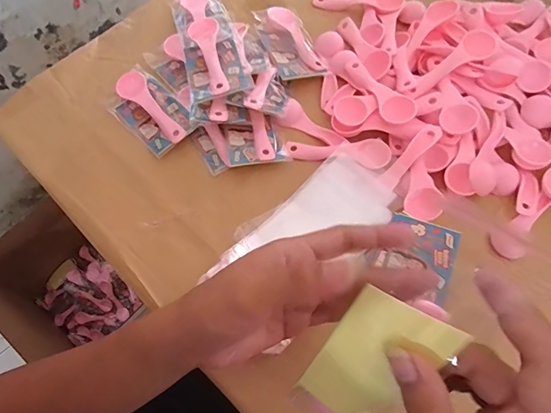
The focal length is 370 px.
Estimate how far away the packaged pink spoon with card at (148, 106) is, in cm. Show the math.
Edges: (119, 78), (181, 141)
Physical span across the line of sight ≈ 10.1 cm
Span in pixels = sqrt((181 - 119)^2 + (141 - 78)^2) = 88 px
Distance from the camera = focal length * physical span / span in pixels = 370 * 10.1 / 88 = 42.5 cm
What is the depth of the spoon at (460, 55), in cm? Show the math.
Edges: (411, 93), (496, 43)
Physical span across the line of sight ≈ 10.9 cm
Span in pixels = sqrt((496 - 411)^2 + (93 - 43)^2) = 99 px
Distance from the camera = focal length * physical span / span in pixels = 370 * 10.9 / 99 = 40.7 cm
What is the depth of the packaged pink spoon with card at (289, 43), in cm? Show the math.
Edges: (267, 8), (305, 78)
Physical span across the line of sight ≈ 9.7 cm
Span in pixels = sqrt((305 - 267)^2 + (78 - 8)^2) = 80 px
Distance from the camera = focal length * physical span / span in pixels = 370 * 9.7 / 80 = 44.9 cm
